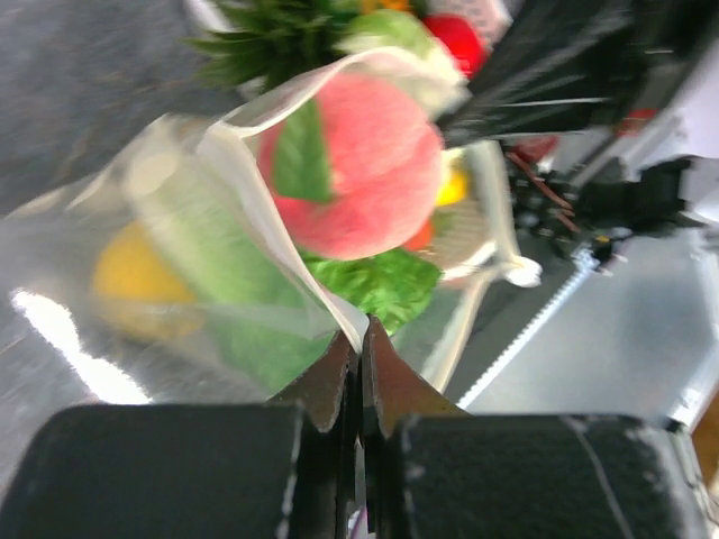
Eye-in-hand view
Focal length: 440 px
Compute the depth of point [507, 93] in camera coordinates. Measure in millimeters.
Looks like 194 millimeters.
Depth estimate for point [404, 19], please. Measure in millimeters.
Its depth is about 276 millimeters.
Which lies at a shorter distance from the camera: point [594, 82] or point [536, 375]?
Should be point [594, 82].
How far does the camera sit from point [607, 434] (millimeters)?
Point [607, 434] sits about 33 millimeters away.
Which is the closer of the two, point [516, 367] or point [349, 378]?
That would be point [349, 378].
